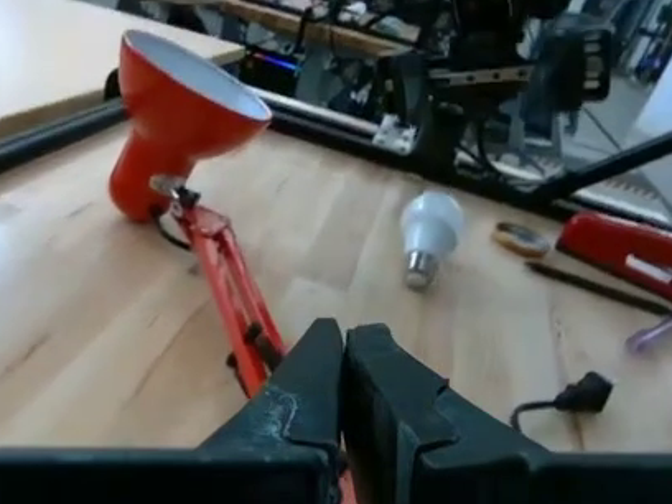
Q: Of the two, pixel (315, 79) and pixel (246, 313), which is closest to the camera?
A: Pixel (246, 313)
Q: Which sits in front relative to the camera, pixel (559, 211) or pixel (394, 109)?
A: Pixel (394, 109)
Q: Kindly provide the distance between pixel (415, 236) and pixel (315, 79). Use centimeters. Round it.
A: Around 183 centimetres
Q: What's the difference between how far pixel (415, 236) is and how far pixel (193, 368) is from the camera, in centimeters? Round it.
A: Around 17 centimetres
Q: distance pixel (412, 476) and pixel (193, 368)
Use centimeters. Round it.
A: Around 27 centimetres
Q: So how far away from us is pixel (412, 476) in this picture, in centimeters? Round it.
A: Around 6 centimetres
